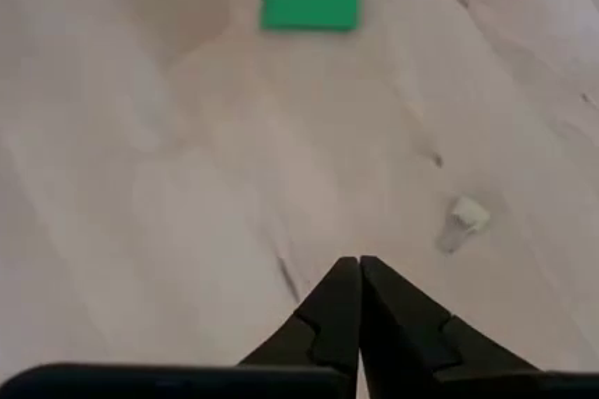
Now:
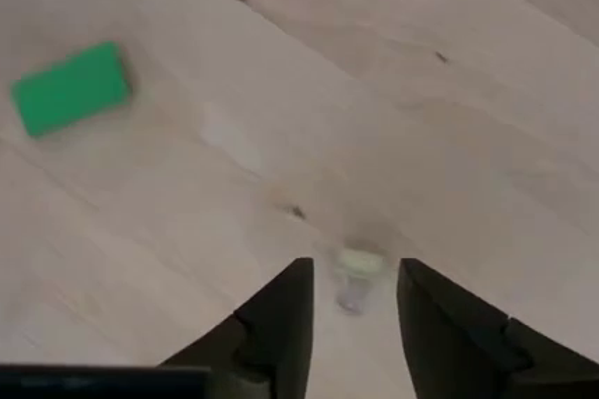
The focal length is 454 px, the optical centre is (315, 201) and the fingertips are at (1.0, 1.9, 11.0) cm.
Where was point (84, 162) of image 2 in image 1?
[292, 59]
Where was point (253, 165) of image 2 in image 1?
[418, 113]
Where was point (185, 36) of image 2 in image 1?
[410, 9]
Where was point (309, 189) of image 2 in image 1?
[453, 146]
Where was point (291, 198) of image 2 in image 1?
[436, 148]
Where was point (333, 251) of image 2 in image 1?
[453, 199]
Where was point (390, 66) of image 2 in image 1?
[547, 88]
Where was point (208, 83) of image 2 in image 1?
[412, 45]
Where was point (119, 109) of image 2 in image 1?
[337, 34]
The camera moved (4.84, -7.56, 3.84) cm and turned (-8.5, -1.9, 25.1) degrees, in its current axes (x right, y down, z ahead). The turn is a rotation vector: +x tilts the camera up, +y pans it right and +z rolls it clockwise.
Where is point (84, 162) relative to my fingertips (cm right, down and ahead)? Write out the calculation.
Same point in image 1: (292, 59)
Lens distortion: small
Without the rotation = (292, 59) rotated by (8.5, 1.9, -25.1) degrees = (230, 5)
Parallax in y = 5 - 162 = -157 px
Pixels from centre = 5 - 201 = -196 px
Depth = (focal length × move down - pixels from centre × move ahead) / parallax = (454 × (-7.56) - (-196) × 3.84) / (-157) = (-3432.24 - (-752.64)) / (-157) = -2679.6 / (-157) = 17.1 cm
Right of the camera = (x - centre x) × depth / focal length = (84 - 315) × 17.1 / 454 = -8.7 cm
Down from the camera = (y - centre y) × depth / focal length = (162 - 201) × 17.1 / 454 = -1.5 cm
From the fingertips = (right, down, depth) - fingertips = (-8.7, -1.5, 17.1) - (1.0, 1.9, 11.0) = (-9.7, -3.4, 6.1) cm
Is that point where the fingertips would close? no
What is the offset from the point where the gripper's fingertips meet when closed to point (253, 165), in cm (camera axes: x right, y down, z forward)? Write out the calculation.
Same point in image 1: (418, 113)
Lens distortion: small
Without the rotation = (418, 113) rotated by (8.5, 1.9, -25.1) degrees = (374, 0)
Parallax in y = 0 - 165 = -165 px
Pixels from centre = 0 - 201 = -201 px
Depth = (focal length × move down - pixels from centre × move ahead) / parallax = (454 × (-7.56) - (-201) × 3.84) / (-165) = (-3432.24 - (-771.84)) / (-165) = -2660.4 / (-165) = 16.1 cm
Right of the camera = (x - centre x) × depth / focal length = (253 - 315) × 16.1 / 454 = -2.2 cm
Down from the camera = (y - centre y) × depth / focal length = (165 - 201) × 16.1 / 454 = -1.3 cm
From the fingertips = (right, down, depth) - fingertips = (-2.2, -1.3, 16.1) - (1.0, 1.9, 11.0) = (-3.2, -3.2, 5.1) cm
Is that point where the fingertips would close? no
